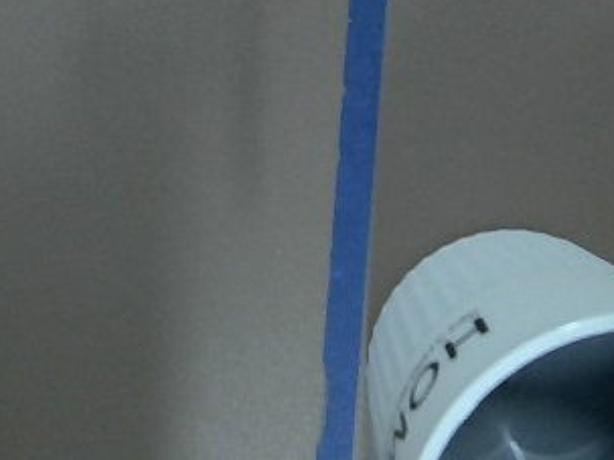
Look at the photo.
Q: the camera and the spot at <487, 11> more than 130 millimetres apart?
A: yes
Q: How much is the distance from the spot at <487, 11> to the spot at <53, 418> (millimeters)?
A: approx. 158 millimetres
Q: what is distance between the spot at <582, 187> and the spot at <146, 282>
[millimeters]
A: approx. 119 millimetres
Q: Along the viewing direction, how far away is the spot at <213, 394> (millimeters)?
A: approx. 259 millimetres
Q: Say the depth of the spot at <53, 418>. [millimeters]
A: approx. 260 millimetres
